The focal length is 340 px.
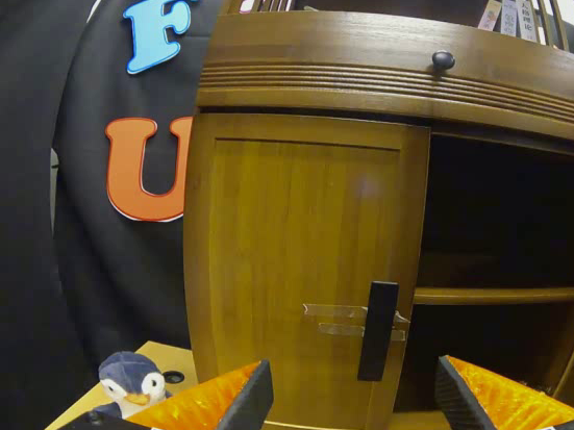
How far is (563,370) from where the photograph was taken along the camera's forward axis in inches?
11.91

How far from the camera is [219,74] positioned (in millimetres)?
344

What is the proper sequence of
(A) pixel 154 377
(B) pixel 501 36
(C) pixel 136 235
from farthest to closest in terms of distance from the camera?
(C) pixel 136 235 → (A) pixel 154 377 → (B) pixel 501 36

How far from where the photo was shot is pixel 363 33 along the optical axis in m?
0.31

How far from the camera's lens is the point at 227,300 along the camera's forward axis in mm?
377

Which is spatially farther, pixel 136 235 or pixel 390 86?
pixel 136 235

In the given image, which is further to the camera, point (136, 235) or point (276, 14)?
point (136, 235)

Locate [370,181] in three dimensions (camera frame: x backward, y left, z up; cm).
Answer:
(-33.2, -8.5, 3.9)

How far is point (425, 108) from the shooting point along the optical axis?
0.30 meters

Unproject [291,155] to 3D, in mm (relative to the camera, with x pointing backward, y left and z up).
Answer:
(-343, -3, 70)

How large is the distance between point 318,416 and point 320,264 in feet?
0.86

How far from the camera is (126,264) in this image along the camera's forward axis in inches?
32.77

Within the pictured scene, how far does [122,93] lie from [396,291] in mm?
868

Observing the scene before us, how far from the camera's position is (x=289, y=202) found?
34.9 centimetres

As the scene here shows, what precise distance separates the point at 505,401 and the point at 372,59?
352 mm

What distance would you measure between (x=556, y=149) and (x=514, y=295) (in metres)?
0.20

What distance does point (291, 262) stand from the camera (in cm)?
35.7

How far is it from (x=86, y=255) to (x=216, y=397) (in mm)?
887

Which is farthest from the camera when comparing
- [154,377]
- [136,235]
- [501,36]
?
[136,235]

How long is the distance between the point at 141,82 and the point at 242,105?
0.63m

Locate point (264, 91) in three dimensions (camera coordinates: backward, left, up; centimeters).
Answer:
(-33.2, 3.0, 14.8)

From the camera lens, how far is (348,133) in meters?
0.33

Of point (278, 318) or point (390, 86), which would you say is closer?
point (390, 86)
